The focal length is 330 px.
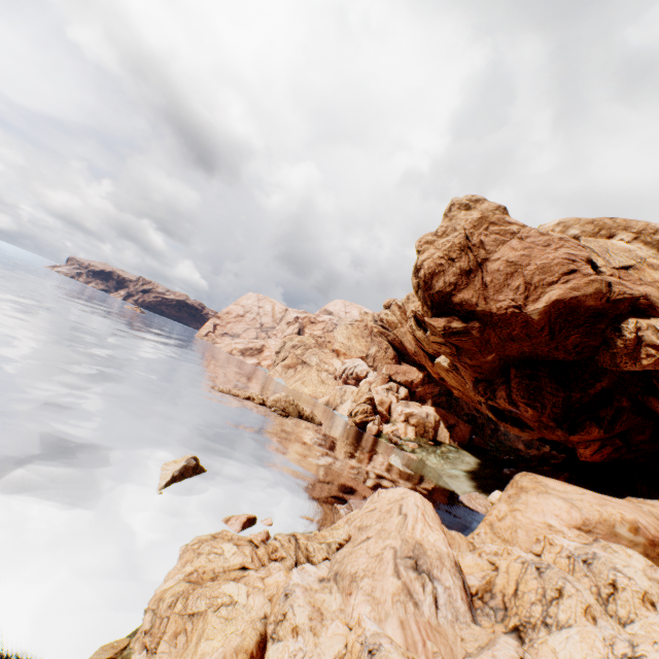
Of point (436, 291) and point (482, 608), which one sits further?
point (436, 291)

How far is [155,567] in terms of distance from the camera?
1131cm

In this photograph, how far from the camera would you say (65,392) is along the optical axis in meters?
22.8

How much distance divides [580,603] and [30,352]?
37904 mm

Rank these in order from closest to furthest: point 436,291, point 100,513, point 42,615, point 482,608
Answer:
point 482,608 → point 42,615 → point 100,513 → point 436,291

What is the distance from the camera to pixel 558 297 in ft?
102

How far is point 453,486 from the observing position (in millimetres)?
45438

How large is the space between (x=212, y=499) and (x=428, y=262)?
1359 inches

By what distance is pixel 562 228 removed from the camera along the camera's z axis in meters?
43.9

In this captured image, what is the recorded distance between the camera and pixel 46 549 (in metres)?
10.3

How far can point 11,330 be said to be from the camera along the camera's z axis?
108ft

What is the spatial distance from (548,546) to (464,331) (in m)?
31.3

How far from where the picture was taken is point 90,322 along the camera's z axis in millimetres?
56969

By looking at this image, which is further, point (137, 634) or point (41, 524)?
point (41, 524)

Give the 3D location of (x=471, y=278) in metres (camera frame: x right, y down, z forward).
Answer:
(16.07, -5.79, 37.41)

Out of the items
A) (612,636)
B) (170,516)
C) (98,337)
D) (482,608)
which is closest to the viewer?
(612,636)

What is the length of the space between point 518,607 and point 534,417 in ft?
121

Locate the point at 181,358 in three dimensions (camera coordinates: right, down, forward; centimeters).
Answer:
(-2656, 527, 5922)

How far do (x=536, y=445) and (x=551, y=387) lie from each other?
47556mm

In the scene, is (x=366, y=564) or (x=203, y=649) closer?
(x=203, y=649)

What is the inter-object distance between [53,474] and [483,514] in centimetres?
4035

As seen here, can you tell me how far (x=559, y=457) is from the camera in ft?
195

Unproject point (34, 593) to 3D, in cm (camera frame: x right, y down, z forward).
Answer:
(-792, 709, 884)
